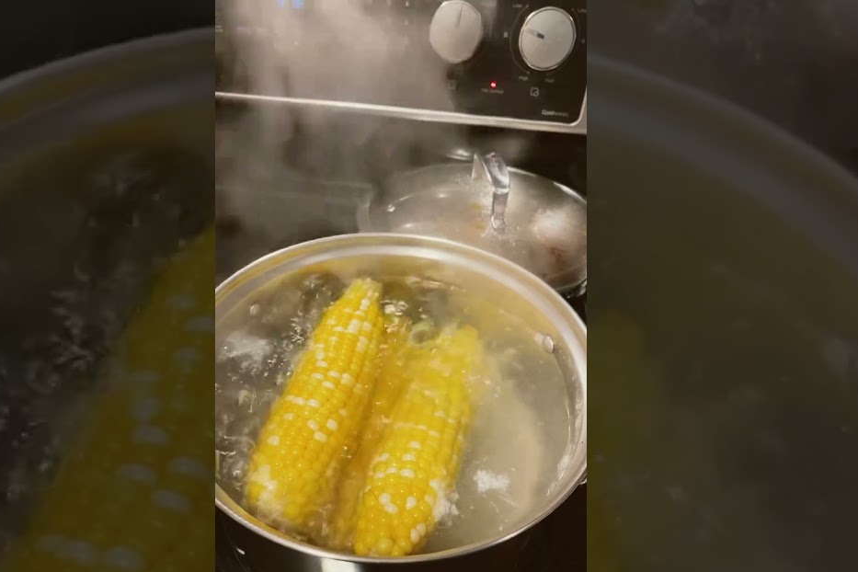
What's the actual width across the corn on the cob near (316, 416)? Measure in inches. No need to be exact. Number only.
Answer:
2
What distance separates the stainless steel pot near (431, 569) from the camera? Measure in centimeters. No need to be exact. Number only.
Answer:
55
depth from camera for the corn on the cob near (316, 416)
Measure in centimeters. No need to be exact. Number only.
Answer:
59
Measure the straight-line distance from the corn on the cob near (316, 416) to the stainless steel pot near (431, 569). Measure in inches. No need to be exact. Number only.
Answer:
5
